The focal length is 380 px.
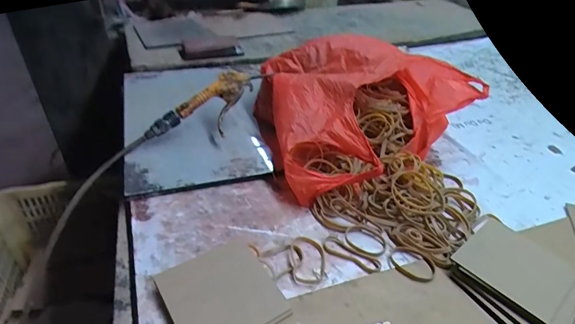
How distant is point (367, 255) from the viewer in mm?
465

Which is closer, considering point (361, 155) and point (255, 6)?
point (361, 155)

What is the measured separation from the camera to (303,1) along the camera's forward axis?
1316 millimetres

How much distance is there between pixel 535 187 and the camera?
59.1 cm

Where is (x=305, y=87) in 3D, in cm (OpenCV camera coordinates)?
(2.9, -11.9, 61.0)

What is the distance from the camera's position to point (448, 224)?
49.4cm

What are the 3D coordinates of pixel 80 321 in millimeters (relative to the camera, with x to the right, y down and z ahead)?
(-405, 312, 747)

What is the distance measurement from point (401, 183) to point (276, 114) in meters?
0.219

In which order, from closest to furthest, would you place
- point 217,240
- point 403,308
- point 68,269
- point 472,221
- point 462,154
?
point 403,308 → point 217,240 → point 472,221 → point 462,154 → point 68,269

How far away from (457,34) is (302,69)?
643mm

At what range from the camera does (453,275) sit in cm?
43.5

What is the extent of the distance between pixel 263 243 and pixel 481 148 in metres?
0.439

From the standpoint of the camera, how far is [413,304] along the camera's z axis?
40.8 centimetres

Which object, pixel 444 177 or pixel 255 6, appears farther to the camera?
pixel 255 6

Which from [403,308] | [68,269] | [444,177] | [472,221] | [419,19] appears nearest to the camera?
[403,308]

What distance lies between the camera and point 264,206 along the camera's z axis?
1.730 feet

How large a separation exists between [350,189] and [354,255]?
10.1 centimetres

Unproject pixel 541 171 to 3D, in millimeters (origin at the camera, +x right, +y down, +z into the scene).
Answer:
(415, 15, 624)

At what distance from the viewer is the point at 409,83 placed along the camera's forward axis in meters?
0.683

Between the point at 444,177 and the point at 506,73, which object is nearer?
the point at 444,177

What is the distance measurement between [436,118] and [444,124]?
0.76 inches

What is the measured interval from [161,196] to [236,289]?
0.192 m

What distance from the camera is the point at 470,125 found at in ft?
2.401
